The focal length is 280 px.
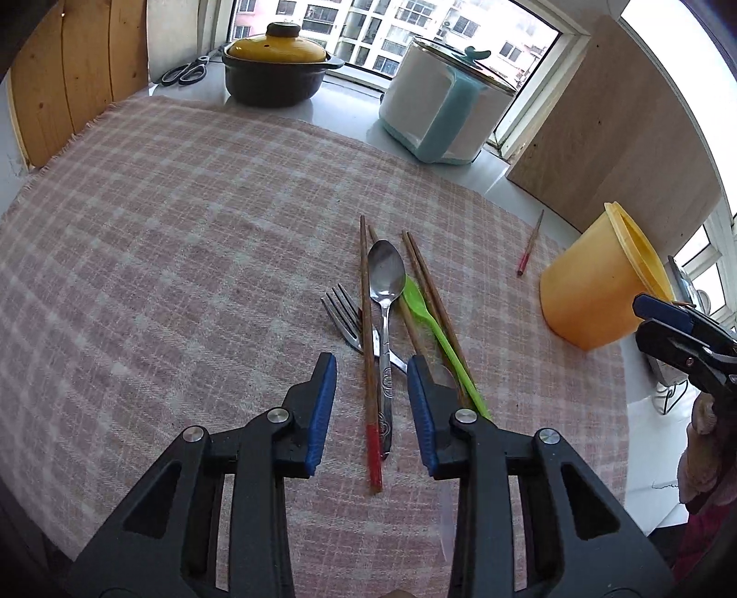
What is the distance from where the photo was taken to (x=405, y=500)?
15.3 cm

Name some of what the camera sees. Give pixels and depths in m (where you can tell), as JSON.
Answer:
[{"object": "fork", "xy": [343, 313], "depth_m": 0.209}, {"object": "yellow lid", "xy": [278, 50]}, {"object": "wooden board", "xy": [613, 129]}, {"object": "metal spoon", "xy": [387, 276], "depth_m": 0.223}, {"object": "green plastic spoon", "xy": [448, 347], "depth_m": 0.210}]

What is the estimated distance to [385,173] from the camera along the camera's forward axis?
0.311m

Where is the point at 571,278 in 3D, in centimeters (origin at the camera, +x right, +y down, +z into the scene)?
(21.6, -1.3, 24.9)

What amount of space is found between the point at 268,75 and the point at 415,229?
0.277 m

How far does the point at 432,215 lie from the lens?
30.0 centimetres

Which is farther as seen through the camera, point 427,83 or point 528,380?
point 427,83

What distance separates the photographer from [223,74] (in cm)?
35.4

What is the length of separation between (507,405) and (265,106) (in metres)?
0.462

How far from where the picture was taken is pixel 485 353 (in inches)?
9.21

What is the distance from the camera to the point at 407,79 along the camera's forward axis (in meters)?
0.292

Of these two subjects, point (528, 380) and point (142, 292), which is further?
point (528, 380)

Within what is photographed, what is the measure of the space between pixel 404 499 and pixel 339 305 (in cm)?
15.0

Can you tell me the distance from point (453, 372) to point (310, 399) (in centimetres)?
15.1

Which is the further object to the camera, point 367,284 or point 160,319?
point 367,284

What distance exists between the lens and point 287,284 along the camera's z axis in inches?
8.09

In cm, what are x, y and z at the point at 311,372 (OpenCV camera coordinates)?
(-3.9, 5.4, 18.0)

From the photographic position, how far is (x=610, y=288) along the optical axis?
7.81 inches
